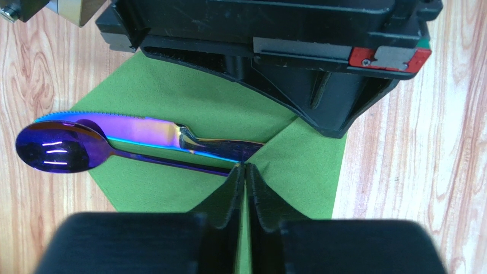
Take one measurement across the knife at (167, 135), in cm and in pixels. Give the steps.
True span ≈ 15.4 cm
Opposite edges: (48, 114), (256, 151)
Span in pixels = √((256 - 48)² + (151 - 114)²) = 211 px
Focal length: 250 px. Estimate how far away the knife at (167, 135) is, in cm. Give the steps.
Depth = focal length · true span / span in pixels = 250 · 15.4 / 211 = 18.2 cm
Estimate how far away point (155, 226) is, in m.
0.033
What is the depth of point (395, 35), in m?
0.062
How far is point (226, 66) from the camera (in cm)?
10.5
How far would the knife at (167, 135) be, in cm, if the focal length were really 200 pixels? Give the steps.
Depth = focal length · true span / span in pixels = 200 · 15.4 / 211 = 14.6 cm
